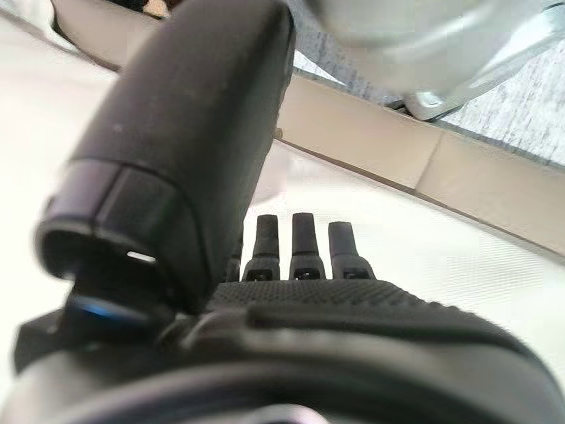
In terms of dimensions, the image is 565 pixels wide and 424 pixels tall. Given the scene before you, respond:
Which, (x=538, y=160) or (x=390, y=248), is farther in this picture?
(x=538, y=160)

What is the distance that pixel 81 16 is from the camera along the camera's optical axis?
43.9 cm

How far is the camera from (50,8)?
17.01 inches

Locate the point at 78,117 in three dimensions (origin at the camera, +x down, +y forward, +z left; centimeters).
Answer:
(-10.1, 30.8, 21.8)

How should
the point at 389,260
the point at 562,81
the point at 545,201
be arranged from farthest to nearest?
the point at 562,81 → the point at 545,201 → the point at 389,260

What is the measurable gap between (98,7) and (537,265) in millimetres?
634

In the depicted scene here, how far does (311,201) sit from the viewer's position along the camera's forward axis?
26.8cm

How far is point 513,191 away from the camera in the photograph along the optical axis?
0.337 meters

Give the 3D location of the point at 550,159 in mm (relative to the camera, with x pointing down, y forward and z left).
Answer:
(-81, 486, -409)

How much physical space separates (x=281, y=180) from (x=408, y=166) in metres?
0.164

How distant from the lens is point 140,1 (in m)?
0.443

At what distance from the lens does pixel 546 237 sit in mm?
335

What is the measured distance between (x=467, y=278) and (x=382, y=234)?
68 millimetres

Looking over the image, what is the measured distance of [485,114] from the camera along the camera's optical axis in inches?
19.41

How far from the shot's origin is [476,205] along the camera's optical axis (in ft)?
1.130

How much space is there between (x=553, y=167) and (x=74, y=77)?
0.688 metres

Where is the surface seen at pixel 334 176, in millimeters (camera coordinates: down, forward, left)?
(-35, 301, -51)

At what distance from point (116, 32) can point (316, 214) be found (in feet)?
1.382

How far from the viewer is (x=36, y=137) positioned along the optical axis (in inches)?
11.52

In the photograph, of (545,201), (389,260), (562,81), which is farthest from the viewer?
(562,81)

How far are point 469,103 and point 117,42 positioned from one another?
54.8cm

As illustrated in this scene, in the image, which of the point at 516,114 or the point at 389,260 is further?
the point at 516,114
